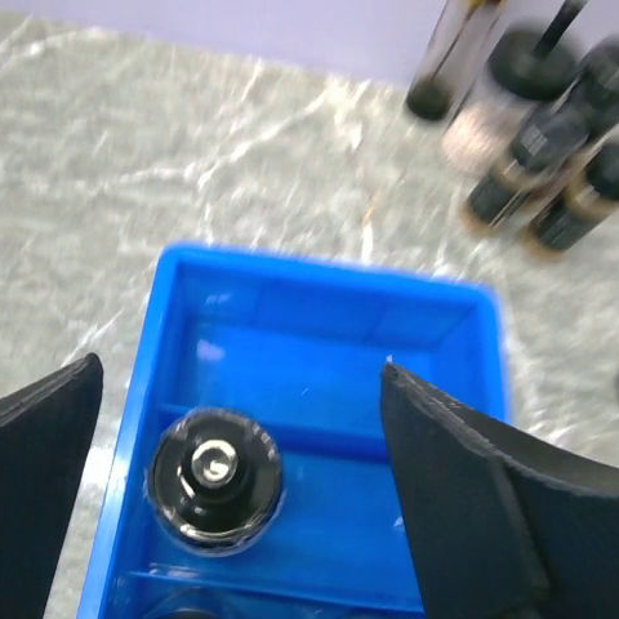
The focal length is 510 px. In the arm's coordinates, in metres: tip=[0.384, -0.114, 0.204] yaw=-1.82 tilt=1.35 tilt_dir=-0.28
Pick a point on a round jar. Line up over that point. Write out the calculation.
Round jar: at (217, 471)
Spot straight below the gripper: (227, 432)
Gap right in the image ~ -0.003 m
Gap up in the image ~ -0.017 m
Image right, in the arm's axes = (cos(yaw), sin(yaw)) = (cos(-1.82), sin(-1.82)) = (-0.247, -0.969)
Image up, in the arm's axes = (-sin(yaw), cos(yaw)) = (0.969, -0.247)
Move = gap right * image right + gap up * image up = -0.003 * (-0.247, -0.969) + (-0.017) * (0.969, -0.247) = (-0.016, 0.007) m
New position = tip + move = (0.384, -0.114) + (-0.016, 0.007) = (0.368, -0.107) m
Length of the move = sqrt((-0.016)**2 + 0.007**2) = 0.017 m
Lined up to begin with (within 0.02 m)? 0.017 < 0.02, so yes
